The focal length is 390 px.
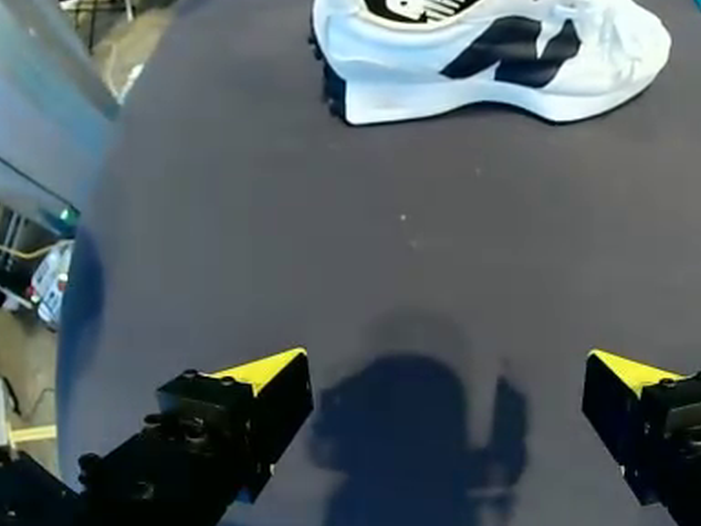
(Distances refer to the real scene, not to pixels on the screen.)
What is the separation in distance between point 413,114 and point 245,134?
0.135 meters

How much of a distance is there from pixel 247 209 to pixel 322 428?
15.9 centimetres

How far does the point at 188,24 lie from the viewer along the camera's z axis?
1.131 feet

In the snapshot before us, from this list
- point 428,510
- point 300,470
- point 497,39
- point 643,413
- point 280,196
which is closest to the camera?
point 643,413

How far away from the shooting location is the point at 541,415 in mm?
208

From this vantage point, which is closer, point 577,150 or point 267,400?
point 267,400

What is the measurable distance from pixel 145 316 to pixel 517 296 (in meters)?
0.275

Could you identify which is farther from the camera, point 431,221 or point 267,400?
point 431,221

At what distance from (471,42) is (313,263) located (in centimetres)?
17.2

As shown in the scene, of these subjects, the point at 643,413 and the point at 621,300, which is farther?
the point at 621,300

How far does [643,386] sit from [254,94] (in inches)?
12.83

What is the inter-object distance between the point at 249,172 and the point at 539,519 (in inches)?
12.60

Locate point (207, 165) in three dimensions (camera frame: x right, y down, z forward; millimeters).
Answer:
(-120, -74, 291)

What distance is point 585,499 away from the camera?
0.187 metres

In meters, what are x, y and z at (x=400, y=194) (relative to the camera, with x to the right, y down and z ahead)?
(0.034, -0.046, 0.256)

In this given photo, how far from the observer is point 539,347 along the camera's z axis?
0.217m

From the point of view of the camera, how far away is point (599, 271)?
218 millimetres

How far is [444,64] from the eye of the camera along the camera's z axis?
208 mm

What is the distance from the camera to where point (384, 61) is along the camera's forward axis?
21.2cm

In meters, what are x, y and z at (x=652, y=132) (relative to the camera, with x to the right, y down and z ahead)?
(0.242, -0.104, 0.228)

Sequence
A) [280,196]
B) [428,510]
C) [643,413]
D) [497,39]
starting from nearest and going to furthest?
1. [643,413]
2. [497,39]
3. [428,510]
4. [280,196]

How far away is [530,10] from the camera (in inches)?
6.59

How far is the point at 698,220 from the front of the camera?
8.12 inches
